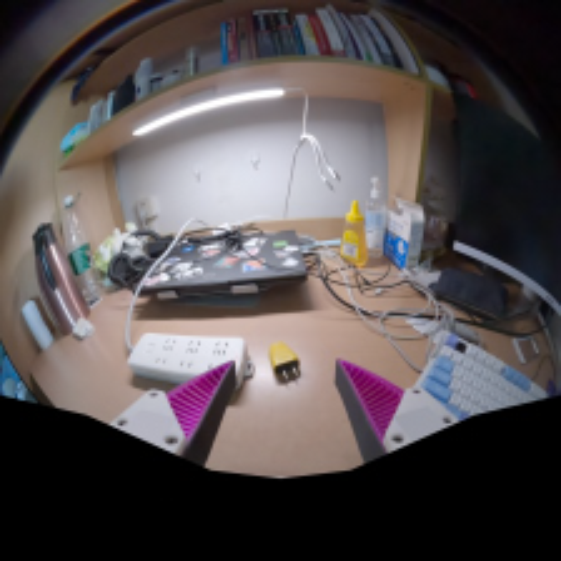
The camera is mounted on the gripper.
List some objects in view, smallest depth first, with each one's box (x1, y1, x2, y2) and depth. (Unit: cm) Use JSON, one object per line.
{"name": "white power strip", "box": [128, 333, 253, 388], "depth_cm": 25.7}
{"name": "yellow plug adapter", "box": [268, 341, 301, 381], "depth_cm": 27.6}
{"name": "black laptop with stickers", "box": [143, 230, 308, 298], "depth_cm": 41.5}
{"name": "blue and white box", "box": [383, 198, 423, 268], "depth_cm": 44.0}
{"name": "yellow glue bottle", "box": [341, 200, 368, 268], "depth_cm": 47.5}
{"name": "clear plastic bottle", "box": [366, 178, 386, 258], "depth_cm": 48.9}

